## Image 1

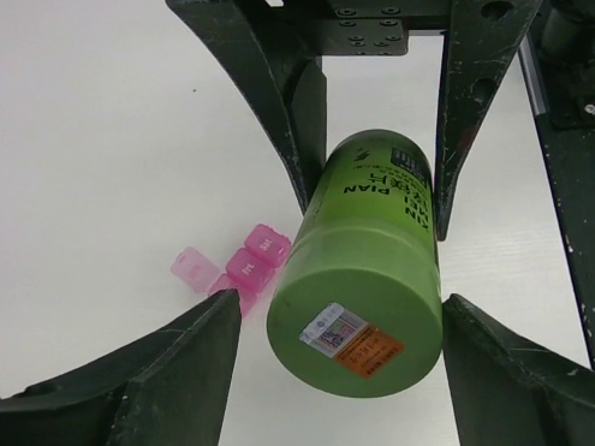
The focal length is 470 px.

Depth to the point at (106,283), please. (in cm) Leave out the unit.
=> 47.2
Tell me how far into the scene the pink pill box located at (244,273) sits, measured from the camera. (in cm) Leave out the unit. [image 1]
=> 42.9
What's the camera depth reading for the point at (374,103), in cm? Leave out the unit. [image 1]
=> 51.3
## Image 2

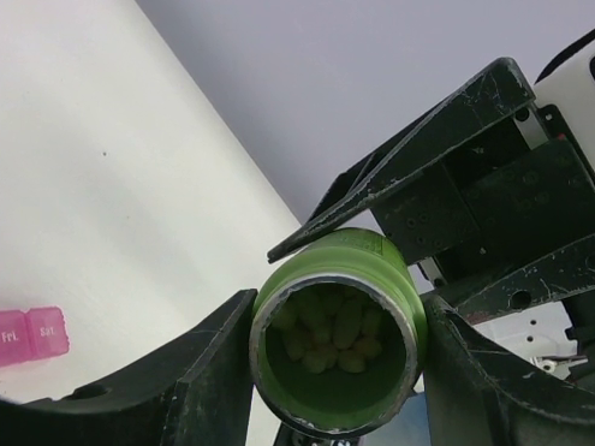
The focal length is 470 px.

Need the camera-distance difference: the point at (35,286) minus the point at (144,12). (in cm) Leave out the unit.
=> -34.9
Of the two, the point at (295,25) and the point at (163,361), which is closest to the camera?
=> point at (163,361)
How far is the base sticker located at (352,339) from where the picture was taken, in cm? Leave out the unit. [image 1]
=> 12.8
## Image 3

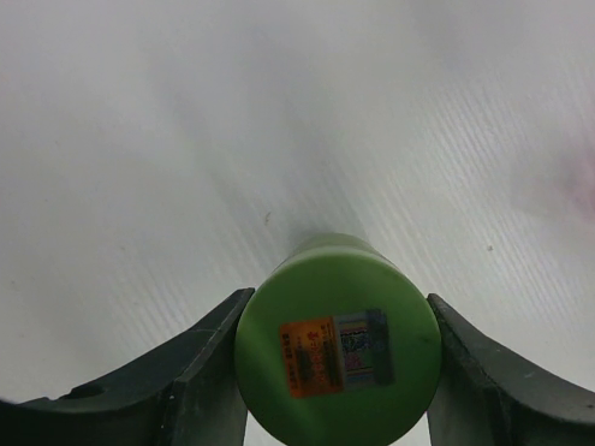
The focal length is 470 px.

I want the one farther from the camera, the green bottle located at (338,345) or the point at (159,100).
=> point at (159,100)
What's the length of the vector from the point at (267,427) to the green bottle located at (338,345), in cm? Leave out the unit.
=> 2.5
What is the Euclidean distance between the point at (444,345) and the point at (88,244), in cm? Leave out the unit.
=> 17.9
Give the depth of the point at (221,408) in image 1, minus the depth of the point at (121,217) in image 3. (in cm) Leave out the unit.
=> -9.5
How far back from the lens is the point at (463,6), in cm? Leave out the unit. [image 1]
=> 11.9
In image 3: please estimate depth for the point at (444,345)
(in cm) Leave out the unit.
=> 10.5
